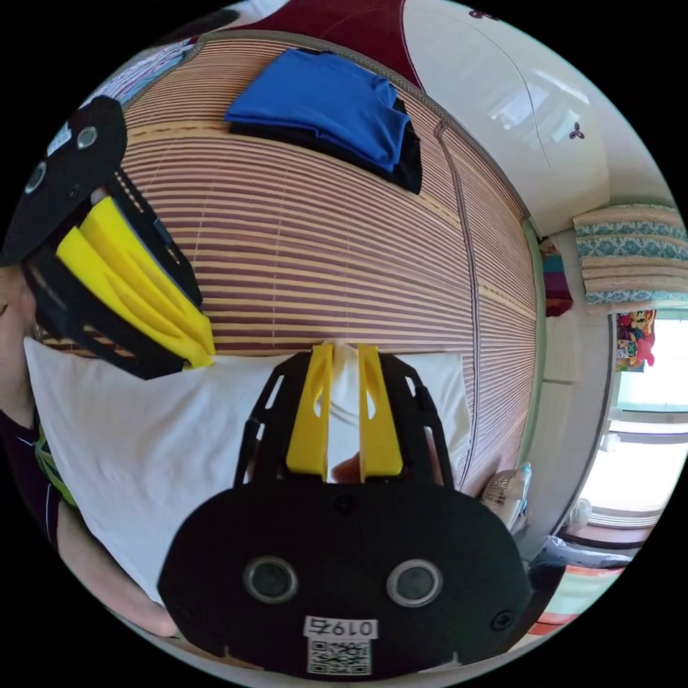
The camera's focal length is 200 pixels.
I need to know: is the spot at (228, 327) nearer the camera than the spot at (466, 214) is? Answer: Yes
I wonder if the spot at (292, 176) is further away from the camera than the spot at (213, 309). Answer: Yes
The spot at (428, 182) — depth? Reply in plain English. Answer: I'd say 42.3 centimetres.
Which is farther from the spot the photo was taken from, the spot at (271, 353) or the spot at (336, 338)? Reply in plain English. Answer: The spot at (336, 338) is further away.
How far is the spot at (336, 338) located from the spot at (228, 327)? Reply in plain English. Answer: Close to 14.8 centimetres.
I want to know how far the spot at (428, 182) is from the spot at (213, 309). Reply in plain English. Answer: That's roughly 61.3 centimetres.
